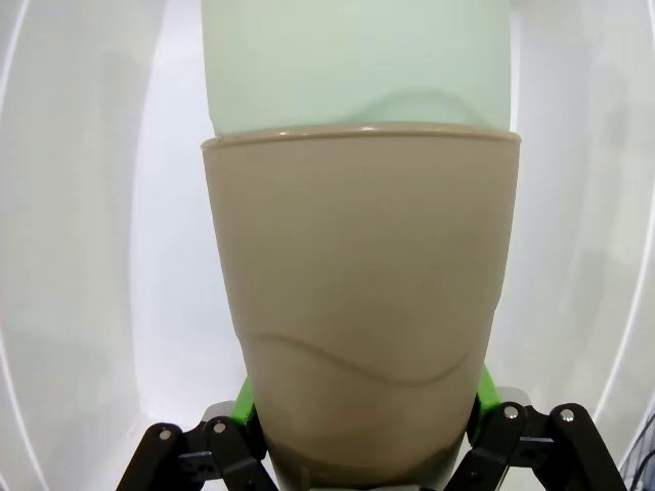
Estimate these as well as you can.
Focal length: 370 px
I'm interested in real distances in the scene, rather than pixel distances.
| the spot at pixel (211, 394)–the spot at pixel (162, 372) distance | 53 millimetres |
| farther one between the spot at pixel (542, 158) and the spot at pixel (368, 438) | the spot at pixel (542, 158) |
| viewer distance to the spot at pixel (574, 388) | 310 millimetres |
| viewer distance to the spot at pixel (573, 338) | 321 millimetres |
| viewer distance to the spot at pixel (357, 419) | 81 millimetres |
